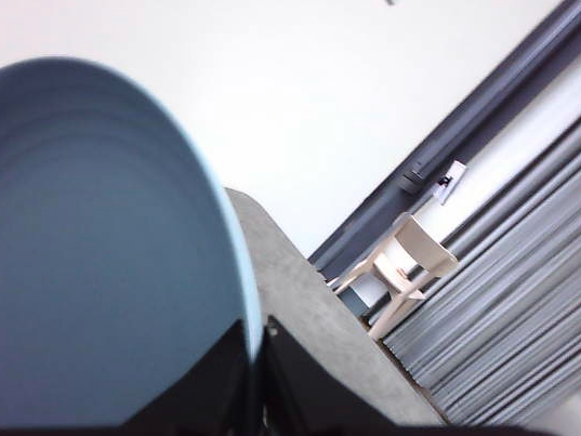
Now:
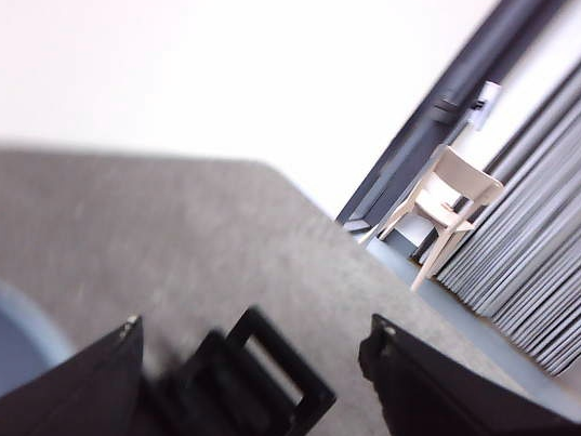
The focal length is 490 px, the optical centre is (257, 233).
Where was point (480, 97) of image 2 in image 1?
[447, 174]
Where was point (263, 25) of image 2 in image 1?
[276, 62]
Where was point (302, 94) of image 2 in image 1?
[297, 136]
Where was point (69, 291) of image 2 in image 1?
hidden
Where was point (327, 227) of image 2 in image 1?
[302, 269]
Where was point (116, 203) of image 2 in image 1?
hidden
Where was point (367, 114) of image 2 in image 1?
[350, 168]
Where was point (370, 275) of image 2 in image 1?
[339, 321]
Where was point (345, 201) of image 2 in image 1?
[313, 251]
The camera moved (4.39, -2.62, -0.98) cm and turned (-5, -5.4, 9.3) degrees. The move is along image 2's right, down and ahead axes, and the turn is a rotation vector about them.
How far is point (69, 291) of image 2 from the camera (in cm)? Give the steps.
In image 1: hidden, so can't triangulate
Depth by eye ~ 48.8 cm
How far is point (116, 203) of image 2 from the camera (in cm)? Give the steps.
In image 1: hidden, so can't triangulate
Depth by eye ~ 64.9 cm
